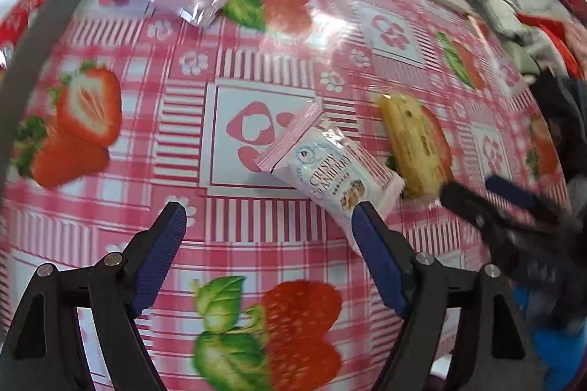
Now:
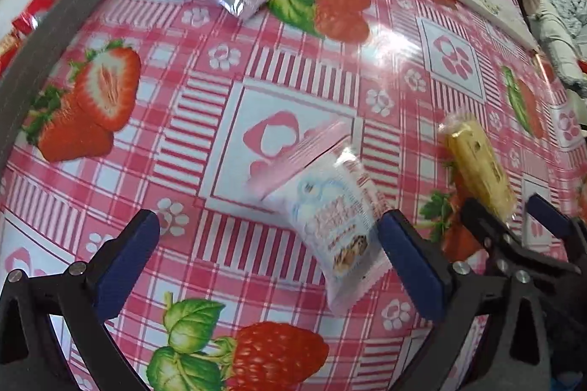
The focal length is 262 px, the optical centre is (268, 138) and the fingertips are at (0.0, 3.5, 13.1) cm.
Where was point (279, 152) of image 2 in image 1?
[259, 136]
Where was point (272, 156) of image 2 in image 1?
[253, 141]
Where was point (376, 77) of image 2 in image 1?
[326, 61]
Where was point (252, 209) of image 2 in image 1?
[248, 187]
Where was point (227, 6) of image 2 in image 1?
[188, 16]
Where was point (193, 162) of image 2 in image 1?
[188, 158]
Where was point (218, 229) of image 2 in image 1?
[223, 212]
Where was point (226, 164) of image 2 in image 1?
[217, 155]
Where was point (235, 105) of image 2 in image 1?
[212, 103]
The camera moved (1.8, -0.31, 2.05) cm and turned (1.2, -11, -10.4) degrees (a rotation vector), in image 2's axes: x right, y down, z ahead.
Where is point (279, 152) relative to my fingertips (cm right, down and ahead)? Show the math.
In image 1: (259, 136)
Lens distortion: small
With the camera's turn undone = (259, 136) rotated by (-1.2, 11, 10.4) degrees = (309, 144)
Shift in x = 309 - 279 = 30 px
Pixels from centre = 309 - 268 = 41 px
Depth = (focal length * move right - pixels from centre * move ahead) / shift = (262 * 1.8 - 41 * 2.05) / 30 = (471.6 - 84.05) / 30 = 387.55 / 30 = 12.9 cm
Right of the camera = (x - centre x) * depth / focal length = (279 - 268) * 12.9 / 262 = 0.5 cm
Down from the camera = (y - centre y) * depth / focal length = (152 - 138) * 12.9 / 262 = 0.7 cm
From the fingertips = (right, down, depth) - fingertips = (0.5, 0.7, 12.9) - (0.0, 3.5, 13.1) = (0.5, -2.8, -0.2) cm
Would closing now pinch that exact spot? no
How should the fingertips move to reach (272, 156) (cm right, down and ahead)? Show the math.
In image 1: (253, 141)
Lens distortion: small
With the camera's turn undone = (253, 141) rotated by (-1.2, 11, 10.4) degrees = (302, 148)
Shift in x = 302 - 272 = 30 px
Pixels from centre = 302 - 268 = 34 px
Depth = (focal length * move right - pixels from centre * move ahead) / shift = (262 * 1.8 - 34 * 2.05) / 30 = (471.6 - 69.7) / 30 = 401.9 / 30 = 13.4 cm
Right of the camera = (x - centre x) * depth / focal length = (272 - 268) * 13.4 / 262 = 0.2 cm
Down from the camera = (y - centre y) * depth / focal length = (156 - 138) * 13.4 / 262 = 0.9 cm
From the fingertips = (right, down, depth) - fingertips = (0.2, 0.9, 13.4) - (0.0, 3.5, 13.1) = (0.2, -2.6, 0.3) cm
Would closing now pinch that exact spot? no
